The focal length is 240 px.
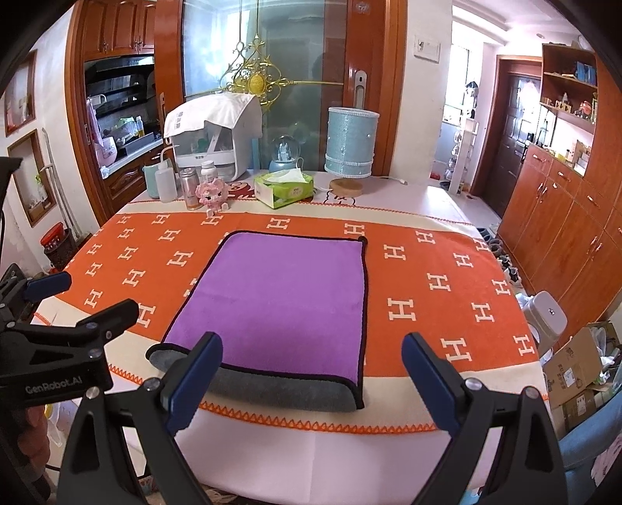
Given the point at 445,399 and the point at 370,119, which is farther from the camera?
the point at 370,119

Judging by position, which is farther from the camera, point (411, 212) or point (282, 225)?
point (411, 212)

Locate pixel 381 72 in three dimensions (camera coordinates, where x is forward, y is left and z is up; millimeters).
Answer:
(551, -226, 629)

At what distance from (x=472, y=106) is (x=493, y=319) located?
3.438m

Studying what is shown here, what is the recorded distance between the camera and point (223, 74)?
0.605 metres

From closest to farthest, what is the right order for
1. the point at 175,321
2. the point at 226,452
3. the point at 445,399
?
the point at 445,399 → the point at 226,452 → the point at 175,321

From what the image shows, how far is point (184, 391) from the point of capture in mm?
74

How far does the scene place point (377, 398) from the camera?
0.859 feet

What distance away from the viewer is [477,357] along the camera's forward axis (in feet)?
0.960

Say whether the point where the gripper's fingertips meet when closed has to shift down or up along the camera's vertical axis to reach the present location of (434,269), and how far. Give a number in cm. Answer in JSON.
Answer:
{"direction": "up", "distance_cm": 3.1}

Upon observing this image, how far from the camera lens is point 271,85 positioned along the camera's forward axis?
0.635m

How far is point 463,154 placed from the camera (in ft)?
7.568

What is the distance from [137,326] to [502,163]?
3516 mm

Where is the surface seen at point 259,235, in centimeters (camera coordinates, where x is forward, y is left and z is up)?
(49.4, 11.1, 6.7)

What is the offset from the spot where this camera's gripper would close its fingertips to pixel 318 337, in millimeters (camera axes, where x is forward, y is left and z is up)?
(197, -8, -63)

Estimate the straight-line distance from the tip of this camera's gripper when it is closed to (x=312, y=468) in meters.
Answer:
0.201

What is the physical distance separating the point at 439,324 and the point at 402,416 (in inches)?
6.65

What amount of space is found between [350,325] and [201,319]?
0.228 metres

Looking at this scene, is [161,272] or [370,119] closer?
[161,272]

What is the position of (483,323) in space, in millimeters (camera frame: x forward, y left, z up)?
(339, -310, -102)

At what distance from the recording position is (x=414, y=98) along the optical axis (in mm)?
586

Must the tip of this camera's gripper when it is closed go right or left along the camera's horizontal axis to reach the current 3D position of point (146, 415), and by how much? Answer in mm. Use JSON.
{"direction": "left", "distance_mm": 58}

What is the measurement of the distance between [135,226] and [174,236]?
0.187 metres

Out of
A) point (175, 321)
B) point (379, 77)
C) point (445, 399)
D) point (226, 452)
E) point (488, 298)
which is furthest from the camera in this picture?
point (379, 77)

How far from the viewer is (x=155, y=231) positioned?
518 millimetres

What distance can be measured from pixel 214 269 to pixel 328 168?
41.1 centimetres

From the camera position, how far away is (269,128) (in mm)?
758
